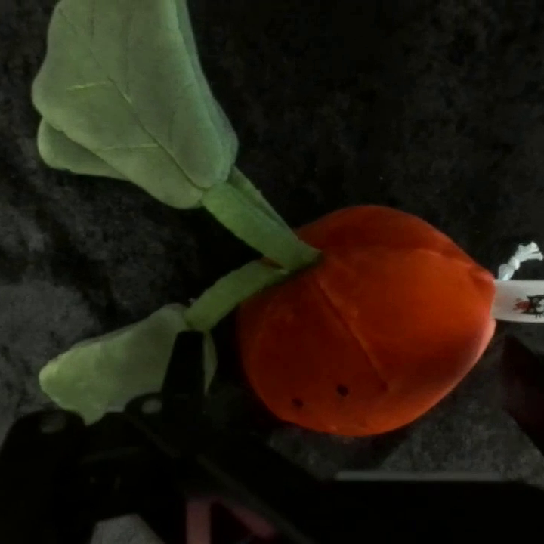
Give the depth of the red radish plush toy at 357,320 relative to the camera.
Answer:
6.1in
